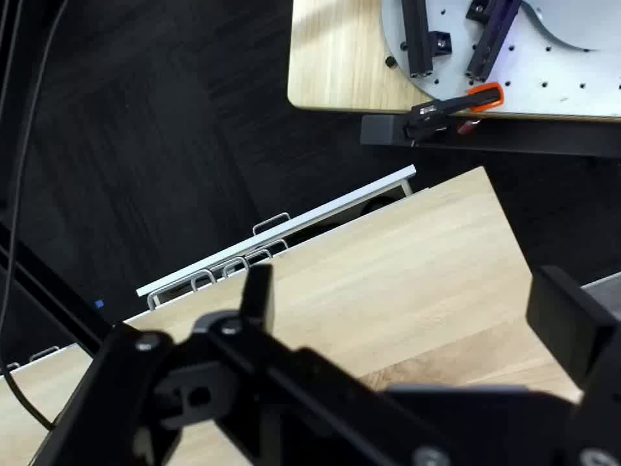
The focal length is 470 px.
> Let me know the depth of point column 401, row 373. Answer in a sentence.
It's roughly 0.49 m from the lens.
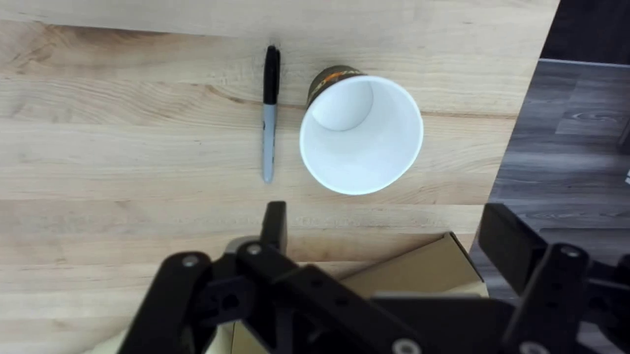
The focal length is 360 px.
> Let me know the depth of the cup seen at column 364, row 147. Answer in a sentence.
It's roughly 0.32 m from the lens.
